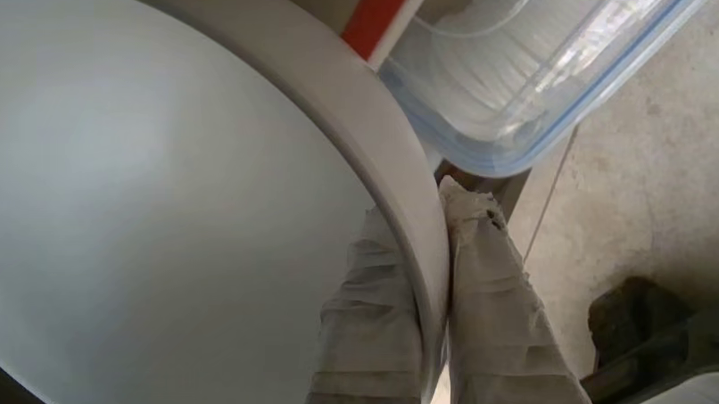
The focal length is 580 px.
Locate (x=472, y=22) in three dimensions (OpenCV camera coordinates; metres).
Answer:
(0.067, -0.105, 0.340)

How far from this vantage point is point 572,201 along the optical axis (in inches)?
25.82

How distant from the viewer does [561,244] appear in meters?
0.68

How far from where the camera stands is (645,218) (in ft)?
2.04

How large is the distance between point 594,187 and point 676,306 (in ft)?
0.50

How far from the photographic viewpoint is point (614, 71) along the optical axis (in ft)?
1.00

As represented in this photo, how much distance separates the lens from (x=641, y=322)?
0.56 meters

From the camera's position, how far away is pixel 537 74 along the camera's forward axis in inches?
12.82

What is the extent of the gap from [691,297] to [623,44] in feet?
1.47

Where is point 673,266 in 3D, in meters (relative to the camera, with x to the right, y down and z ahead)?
(0.355, 0.072, 0.626)

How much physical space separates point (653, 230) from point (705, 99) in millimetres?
151

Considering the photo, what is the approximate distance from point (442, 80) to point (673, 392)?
0.30 meters

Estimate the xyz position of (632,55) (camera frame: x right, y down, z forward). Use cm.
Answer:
(14.4, -7.7, 30.0)

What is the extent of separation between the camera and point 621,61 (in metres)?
0.30

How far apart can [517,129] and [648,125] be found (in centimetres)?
31.5

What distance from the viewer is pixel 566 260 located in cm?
68.6

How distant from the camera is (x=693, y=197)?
590mm
